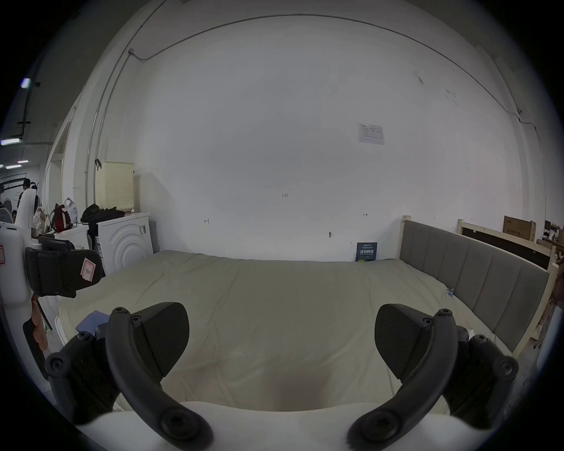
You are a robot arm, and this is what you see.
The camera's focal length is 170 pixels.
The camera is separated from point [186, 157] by 1.214 m.
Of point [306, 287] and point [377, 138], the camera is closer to point [306, 287].
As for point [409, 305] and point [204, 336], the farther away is point [409, 305].
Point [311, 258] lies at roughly 1.252 m from the camera.
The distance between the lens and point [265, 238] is 1.259 m.
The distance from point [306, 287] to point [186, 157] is 1.370 m.
